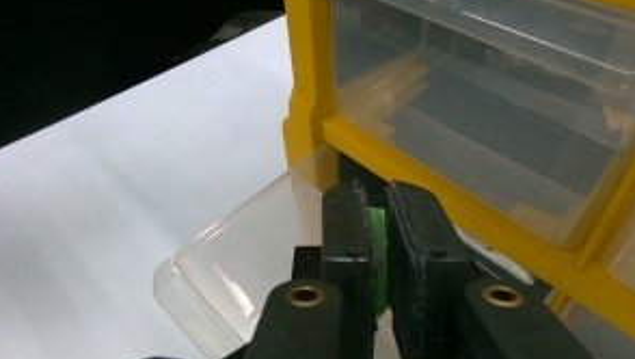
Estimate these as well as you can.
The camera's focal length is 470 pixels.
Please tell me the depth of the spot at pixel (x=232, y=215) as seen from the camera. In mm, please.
200
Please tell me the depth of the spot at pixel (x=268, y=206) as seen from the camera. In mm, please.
211
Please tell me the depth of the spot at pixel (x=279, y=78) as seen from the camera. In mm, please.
459
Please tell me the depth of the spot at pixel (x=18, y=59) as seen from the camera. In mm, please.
729
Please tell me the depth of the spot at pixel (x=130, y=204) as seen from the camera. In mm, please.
356
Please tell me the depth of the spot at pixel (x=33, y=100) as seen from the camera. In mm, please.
758
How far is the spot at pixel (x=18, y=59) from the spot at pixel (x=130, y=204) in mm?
526
